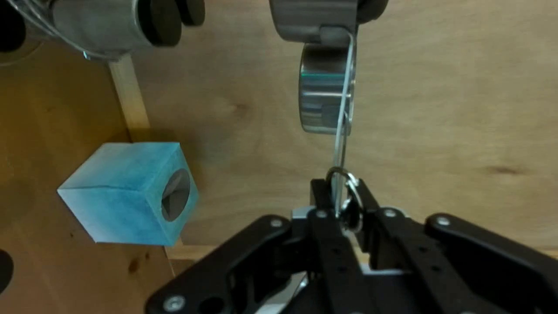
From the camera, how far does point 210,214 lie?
626 millimetres

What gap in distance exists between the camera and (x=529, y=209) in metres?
0.532

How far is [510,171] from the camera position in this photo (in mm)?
506

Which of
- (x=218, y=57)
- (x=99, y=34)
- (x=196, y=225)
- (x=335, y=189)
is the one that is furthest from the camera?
(x=196, y=225)

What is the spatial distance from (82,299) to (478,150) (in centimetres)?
63.3

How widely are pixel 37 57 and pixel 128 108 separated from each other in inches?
6.31

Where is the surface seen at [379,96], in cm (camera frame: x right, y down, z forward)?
(14.8, -9.4, 48.0)

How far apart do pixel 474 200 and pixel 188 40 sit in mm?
530

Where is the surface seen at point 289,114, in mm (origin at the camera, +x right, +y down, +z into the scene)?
(14, -72, 514)

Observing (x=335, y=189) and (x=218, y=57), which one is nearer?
(x=335, y=189)

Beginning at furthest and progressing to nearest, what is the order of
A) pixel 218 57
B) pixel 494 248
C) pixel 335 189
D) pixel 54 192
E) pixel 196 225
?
pixel 196 225
pixel 218 57
pixel 54 192
pixel 335 189
pixel 494 248

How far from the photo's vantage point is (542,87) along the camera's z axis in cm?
44.6

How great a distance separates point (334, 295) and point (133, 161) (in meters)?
0.435

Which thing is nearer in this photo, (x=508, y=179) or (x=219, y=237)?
(x=508, y=179)

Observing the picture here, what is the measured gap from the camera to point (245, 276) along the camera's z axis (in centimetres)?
9.7

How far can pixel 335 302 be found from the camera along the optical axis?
7.4 centimetres

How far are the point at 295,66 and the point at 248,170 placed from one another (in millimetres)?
200

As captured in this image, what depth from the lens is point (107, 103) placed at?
0.514 meters

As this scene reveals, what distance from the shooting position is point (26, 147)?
38.3 cm

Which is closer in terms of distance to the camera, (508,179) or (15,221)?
(15,221)

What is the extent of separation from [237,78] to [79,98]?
0.750ft

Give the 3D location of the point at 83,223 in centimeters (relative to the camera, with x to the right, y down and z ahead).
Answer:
(-28.3, 9.2, 46.0)

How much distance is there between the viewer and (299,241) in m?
0.120
